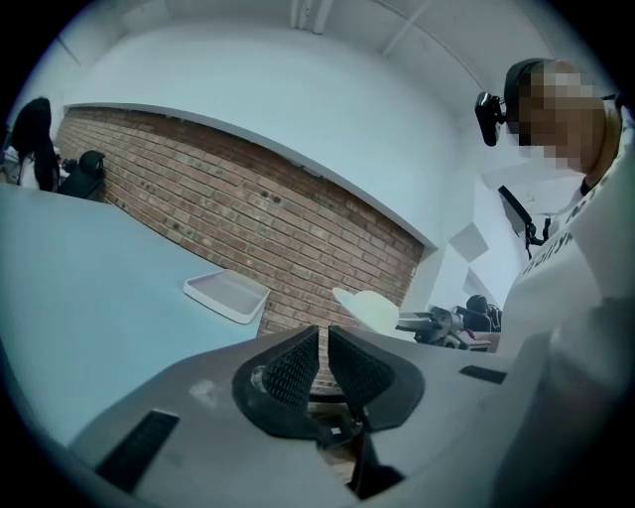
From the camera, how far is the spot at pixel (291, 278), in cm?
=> Its depth is about 80.6 centimeters.
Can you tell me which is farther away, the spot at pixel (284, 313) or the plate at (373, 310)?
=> The spot at pixel (284, 313) is more distant.
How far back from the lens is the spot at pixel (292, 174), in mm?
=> Roughly 767 millimeters.
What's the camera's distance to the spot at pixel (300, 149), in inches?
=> The spot at pixel (300, 149) sits about 24.9 inches away.
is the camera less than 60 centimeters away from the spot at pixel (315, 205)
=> no
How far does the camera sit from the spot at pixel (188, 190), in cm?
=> The spot at pixel (188, 190) sits about 62.9 centimeters away.
